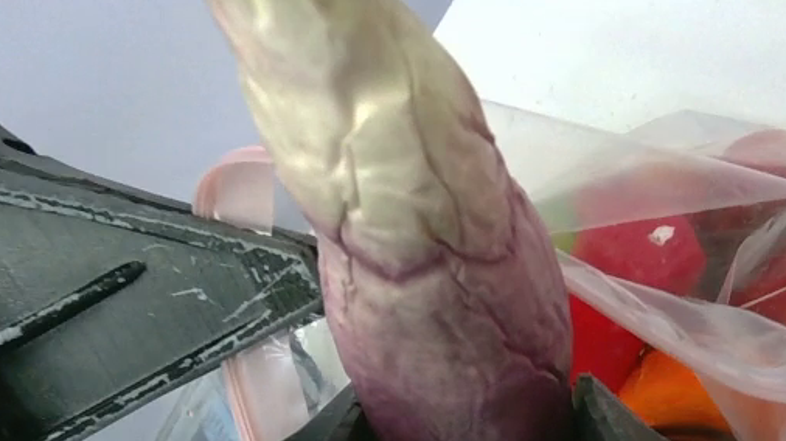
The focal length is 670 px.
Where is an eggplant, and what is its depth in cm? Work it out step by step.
Location: (446, 305)
Edge pixels: (319, 260), (519, 186)
Size in pixels = √((519 - 319)² + (260 - 186)²) = 213 px
Real size ≈ 3.2 cm
Depth = focal length × real size / size in pixels = 670 × 3.2 / 213 = 10.1 cm
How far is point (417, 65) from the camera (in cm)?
8.4
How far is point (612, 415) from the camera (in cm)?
11.5
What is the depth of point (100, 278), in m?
0.11
